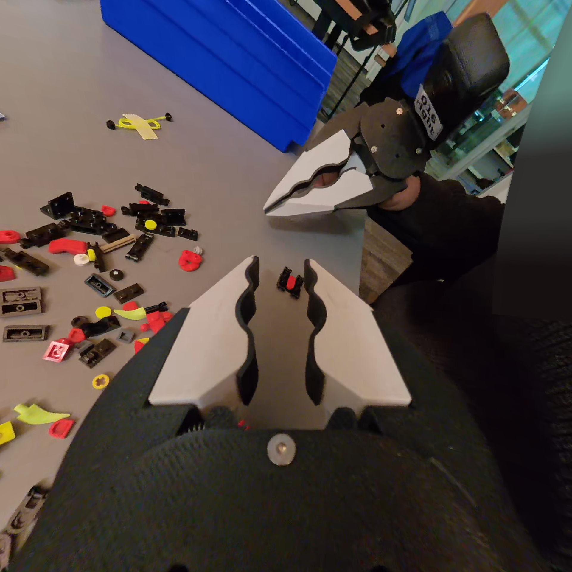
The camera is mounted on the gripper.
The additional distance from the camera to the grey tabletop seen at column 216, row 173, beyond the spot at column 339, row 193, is 4.8 cm.
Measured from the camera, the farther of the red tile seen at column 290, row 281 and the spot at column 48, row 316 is the red tile seen at column 290, row 281.
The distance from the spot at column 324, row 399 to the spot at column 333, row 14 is 171.5 cm.
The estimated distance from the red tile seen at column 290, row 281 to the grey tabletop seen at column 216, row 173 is 15.1 cm.
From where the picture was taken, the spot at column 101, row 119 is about 22.4 cm away.
